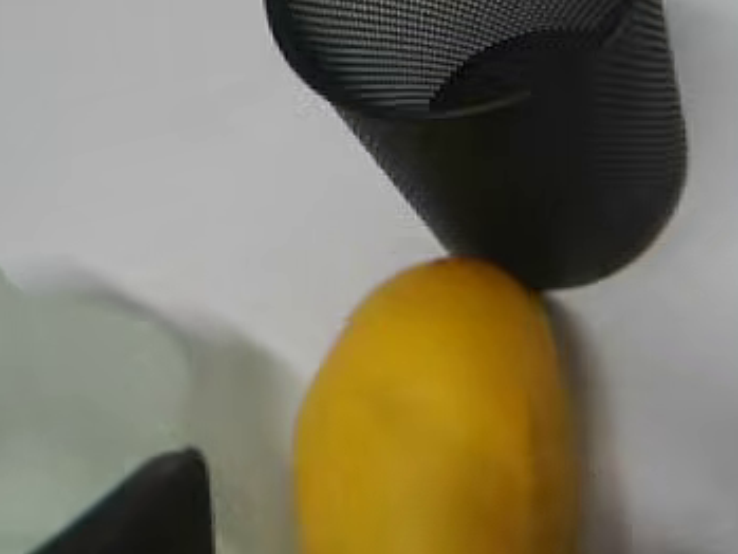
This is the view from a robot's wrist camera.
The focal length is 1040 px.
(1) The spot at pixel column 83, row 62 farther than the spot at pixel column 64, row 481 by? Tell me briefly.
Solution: Something like 6.4 cm.
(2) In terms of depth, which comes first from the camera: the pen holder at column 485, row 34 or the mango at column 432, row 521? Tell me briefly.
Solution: Should be the mango.
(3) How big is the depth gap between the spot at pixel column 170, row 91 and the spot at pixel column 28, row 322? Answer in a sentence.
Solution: The spot at pixel column 170, row 91 sits 7.3 cm further back.
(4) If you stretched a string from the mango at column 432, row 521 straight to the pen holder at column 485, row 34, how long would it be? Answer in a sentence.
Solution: The distance is about 14.3 cm.
